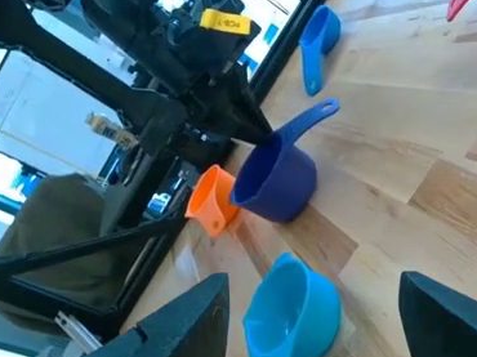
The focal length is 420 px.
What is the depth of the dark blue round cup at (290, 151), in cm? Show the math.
Physical span ≈ 11.3 cm
Edges: (260, 216), (311, 109)
Span in pixels = √((311 − 260)² + (216 − 109)²) = 119 px
Distance from the camera = focal length × physical span / span in pixels = 420 × 11.3 / 119 = 39.9 cm
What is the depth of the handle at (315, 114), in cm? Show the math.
Physical span ≈ 6.3 cm
Edges: (281, 140), (336, 99)
Span in pixels = √((336 − 281)² + (140 − 99)²) = 69 px
Distance from the camera = focal length × physical span / span in pixels = 420 × 6.3 / 69 = 38.3 cm
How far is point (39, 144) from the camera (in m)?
2.589
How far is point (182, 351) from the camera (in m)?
0.067
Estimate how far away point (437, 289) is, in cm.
9.4
